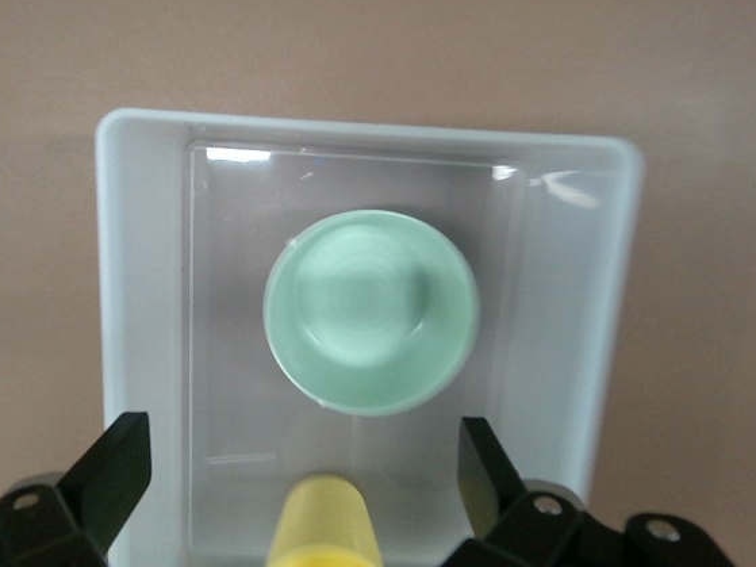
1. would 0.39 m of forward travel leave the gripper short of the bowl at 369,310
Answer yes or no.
no
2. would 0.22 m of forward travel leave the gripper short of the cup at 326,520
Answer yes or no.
no
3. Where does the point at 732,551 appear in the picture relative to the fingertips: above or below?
In the picture, the point at 732,551 is below the fingertips.
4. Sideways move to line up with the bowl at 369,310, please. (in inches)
Just about 1.2 in right.
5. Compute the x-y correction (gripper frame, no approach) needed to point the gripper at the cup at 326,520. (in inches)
Go 0.1 in right and 4.5 in down.
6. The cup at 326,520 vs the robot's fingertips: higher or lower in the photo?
In the photo, the cup at 326,520 appears lower than the robot's fingertips.
